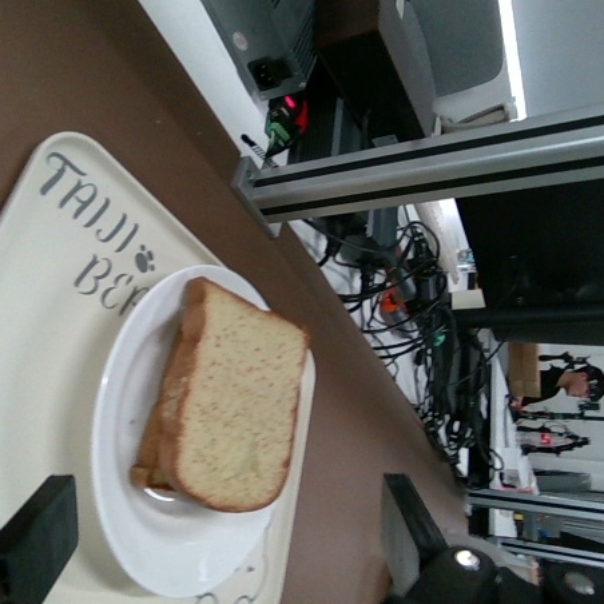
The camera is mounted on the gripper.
Q1. How much left-right adjustment before the fingers are lined up with the plate @ (177, 547)? Roughly is fine.
A1. It's 2 inches to the left.

Q2. The distance from the gripper fingertips to the bread @ (215, 446) is what? Roughly is fine.
A2. That's about 7 inches.

Q3. Need the vertical delta between the gripper's pointing axis and the plate @ (177, 547) in tool coordinates. Roughly is fine.
A3. 5 inches down relative to the gripper axis.

